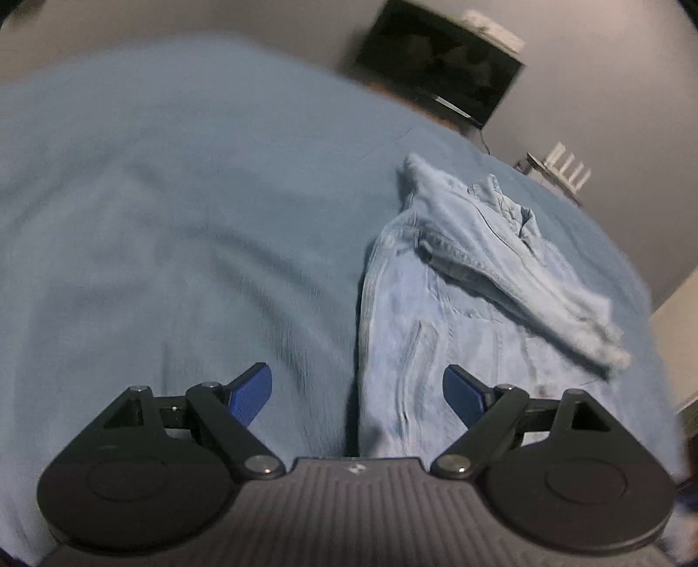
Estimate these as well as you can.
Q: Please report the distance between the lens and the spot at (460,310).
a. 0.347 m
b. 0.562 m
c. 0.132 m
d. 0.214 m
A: a
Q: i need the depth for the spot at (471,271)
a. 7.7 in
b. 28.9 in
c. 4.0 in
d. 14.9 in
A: d
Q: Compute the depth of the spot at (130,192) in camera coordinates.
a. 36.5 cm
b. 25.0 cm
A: b
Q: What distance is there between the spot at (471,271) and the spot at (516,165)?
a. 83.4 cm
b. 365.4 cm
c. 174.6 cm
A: c
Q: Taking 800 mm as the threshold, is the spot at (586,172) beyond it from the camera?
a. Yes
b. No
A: a
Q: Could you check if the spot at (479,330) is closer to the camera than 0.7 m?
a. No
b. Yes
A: b
